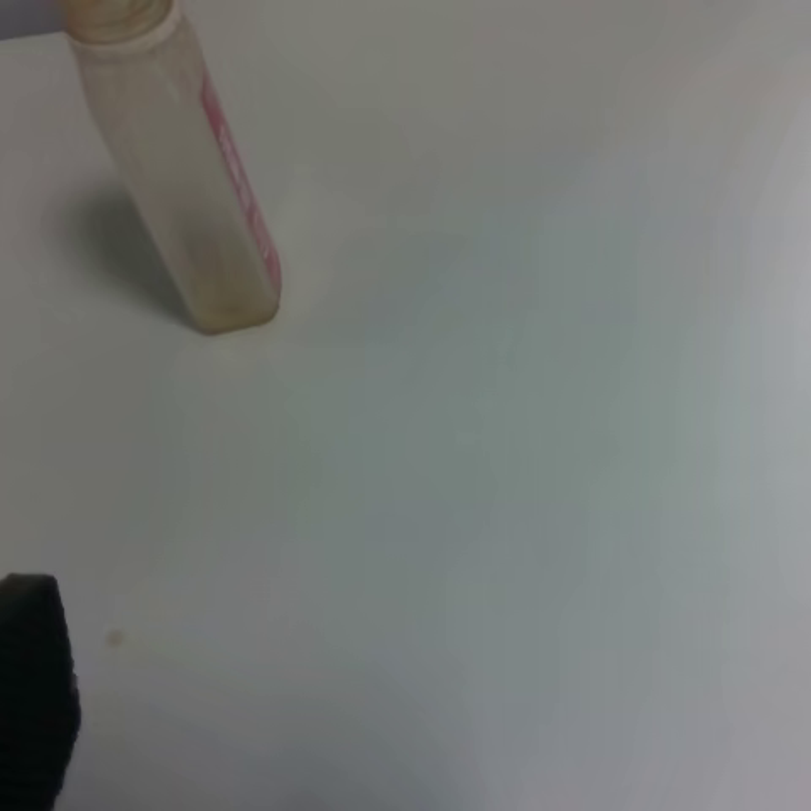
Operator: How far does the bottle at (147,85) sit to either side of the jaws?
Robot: 4.2 inches left.
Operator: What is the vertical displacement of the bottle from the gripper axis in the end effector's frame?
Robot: 1.8 inches up.
